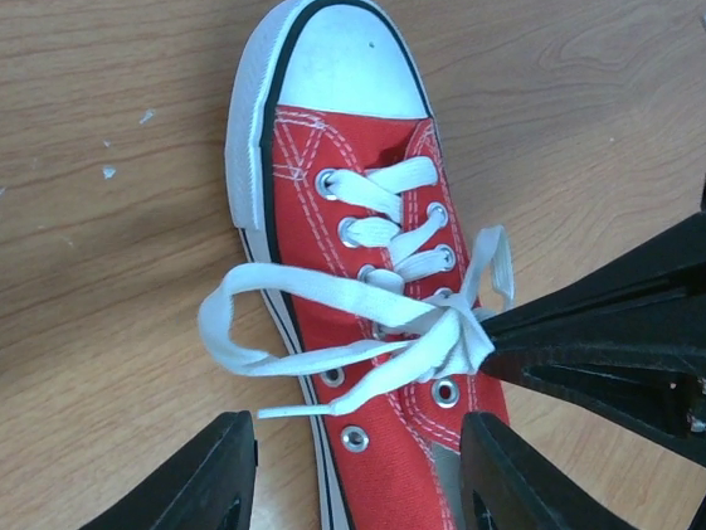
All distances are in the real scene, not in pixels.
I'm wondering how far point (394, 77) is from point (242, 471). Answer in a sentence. Measured in 3D, the distance from point (242, 471) to point (394, 77) is 0.140 meters.
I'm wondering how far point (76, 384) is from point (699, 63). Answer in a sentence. Measured in 3D, the distance from point (699, 63) to point (76, 384) is 0.545 meters.
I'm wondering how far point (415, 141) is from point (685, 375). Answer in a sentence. Measured in 3D, the distance from point (685, 375) to point (415, 141) is 0.114 meters.
